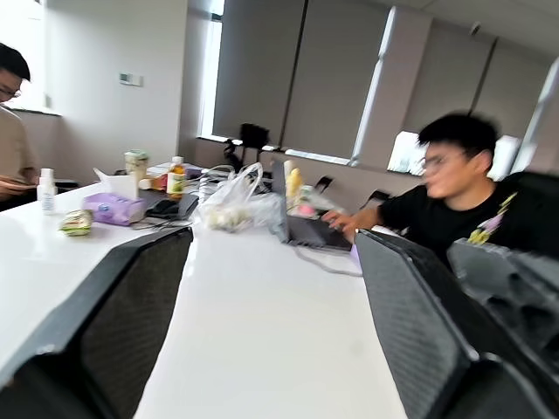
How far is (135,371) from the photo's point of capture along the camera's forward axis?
2.55 inches

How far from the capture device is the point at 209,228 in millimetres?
834

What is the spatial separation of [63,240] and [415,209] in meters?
1.09

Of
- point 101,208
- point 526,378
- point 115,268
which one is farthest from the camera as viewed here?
point 101,208

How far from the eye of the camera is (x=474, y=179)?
0.86 metres

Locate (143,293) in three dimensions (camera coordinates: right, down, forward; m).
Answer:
(-0.036, 0.018, 0.069)

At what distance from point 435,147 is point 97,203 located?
996mm

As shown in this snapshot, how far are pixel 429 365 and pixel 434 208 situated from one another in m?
1.05

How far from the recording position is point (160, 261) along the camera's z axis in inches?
3.06

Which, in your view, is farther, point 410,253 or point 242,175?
point 242,175

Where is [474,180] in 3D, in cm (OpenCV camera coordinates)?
(63.1, -14.1, 86.3)

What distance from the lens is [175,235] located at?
3.50 inches

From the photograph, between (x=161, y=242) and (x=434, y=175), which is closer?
(x=161, y=242)

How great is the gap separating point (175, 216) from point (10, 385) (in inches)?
33.26

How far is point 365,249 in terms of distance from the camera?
0.09 meters

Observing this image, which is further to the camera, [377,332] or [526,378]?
[377,332]

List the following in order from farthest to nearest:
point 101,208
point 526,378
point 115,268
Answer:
point 101,208 > point 115,268 > point 526,378

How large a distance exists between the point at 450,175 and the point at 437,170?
41 millimetres

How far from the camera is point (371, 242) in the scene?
0.283 ft

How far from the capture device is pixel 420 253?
6.8 cm

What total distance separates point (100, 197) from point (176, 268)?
729mm

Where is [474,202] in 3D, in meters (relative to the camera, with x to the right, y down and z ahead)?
(0.647, -0.072, 0.886)

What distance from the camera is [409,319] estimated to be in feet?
0.21
